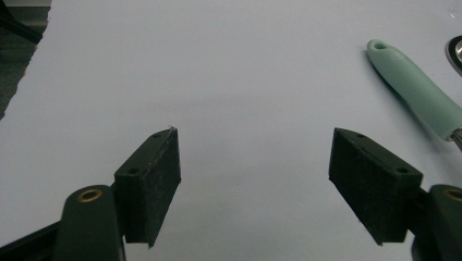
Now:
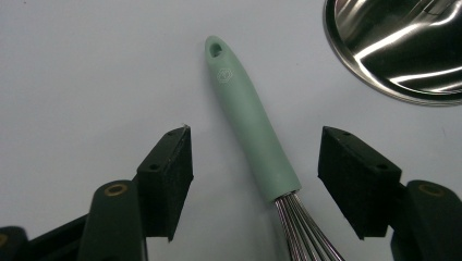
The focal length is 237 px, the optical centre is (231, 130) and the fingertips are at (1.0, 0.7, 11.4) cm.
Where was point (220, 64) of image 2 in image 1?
[388, 52]
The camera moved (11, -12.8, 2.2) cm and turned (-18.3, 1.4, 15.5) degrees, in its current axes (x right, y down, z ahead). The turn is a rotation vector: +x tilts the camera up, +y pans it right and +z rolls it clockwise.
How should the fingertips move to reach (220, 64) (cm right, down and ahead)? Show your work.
Match in image 1: (388, 52)
Lens distortion: small
Corrected for the turn = (388, 52) rotated by (18.3, -1.4, -15.5) degrees = (369, -93)
Parallax in y = -93 − 64 = -157 px
Pixels from centre = -93 − 130 = -223 px
Depth = (focal length × move down − pixels from centre × move ahead) / parallax = (237 × (-12.8) − (-223) × 2.2) / (-157) = (-3033.6 − (-490.6)) / (-157) = -2543 / (-157) = 16.2 cm
Right of the camera = (x − centre x) × depth / focal length = (220 − 231) × 16.2 / 237 = -0.8 cm
Down from the camera = (y − centre y) × depth / focal length = (64 − 130) × 16.2 / 237 = -4.5 cm
Offset = (right, down, depth) − fingertips = (-0.8, -4.5, 16.2) − (1.0, 0.7, 11.4) = (-1.8, -5.2, 4.8) cm
Between the fingers? no
